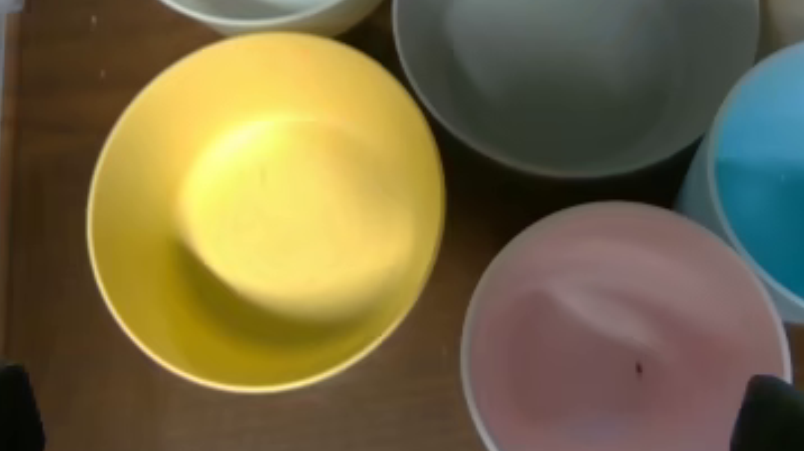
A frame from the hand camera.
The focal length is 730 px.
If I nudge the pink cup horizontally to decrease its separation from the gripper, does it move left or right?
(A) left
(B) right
(A)
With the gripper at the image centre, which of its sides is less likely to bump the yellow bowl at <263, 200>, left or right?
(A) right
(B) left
(A)
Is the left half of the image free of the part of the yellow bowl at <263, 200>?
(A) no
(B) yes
(A)
